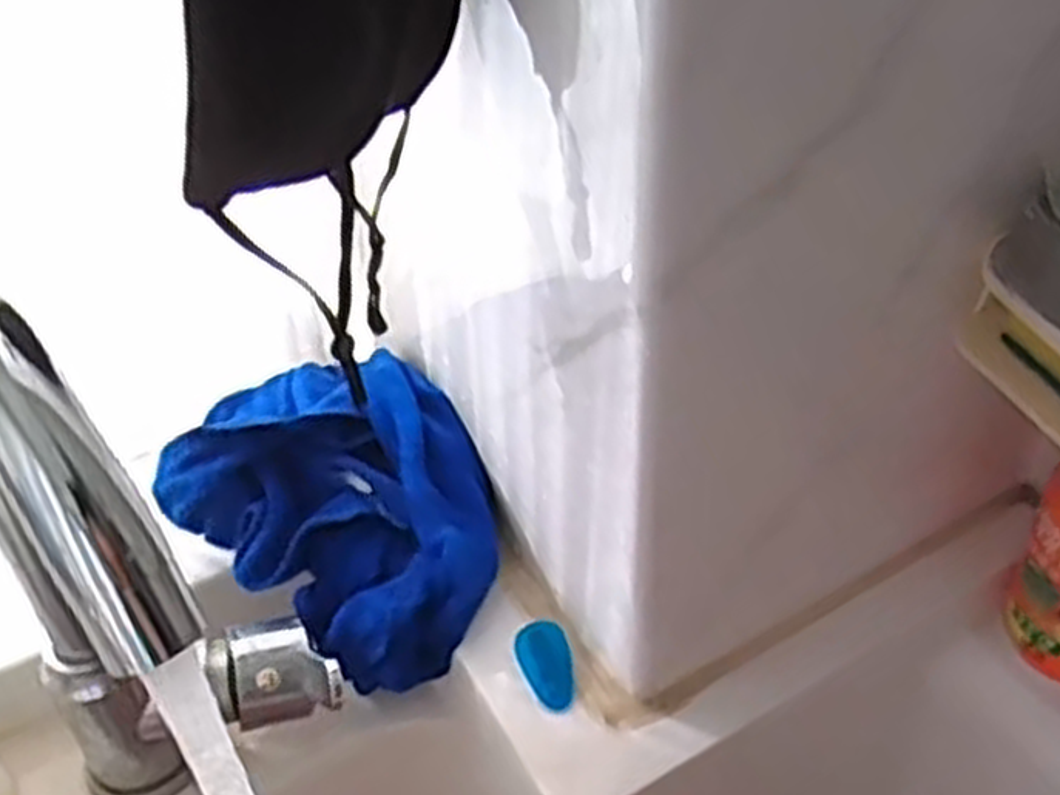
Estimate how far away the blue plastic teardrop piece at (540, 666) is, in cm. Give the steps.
Opposite edges: (531, 621), (564, 713)
Physical size ~ 4.1 cm
Apparent size = sqrt((564 - 531)**2 + (713 - 621)**2) = 98 px
Focal length ~ 1190 px
Distance = focal length * physical size / apparent size = 1190 * 4.1 / 98 = 49.8 cm
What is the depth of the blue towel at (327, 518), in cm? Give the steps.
Opposite edges: (180, 434), (446, 673)
Physical size ~ 16.1 cm
Apparent size = sqrt((446 - 180)**2 + (673 - 434)**2) = 358 px
Distance = focal length * physical size / apparent size = 1190 * 16.1 / 358 = 53.5 cm
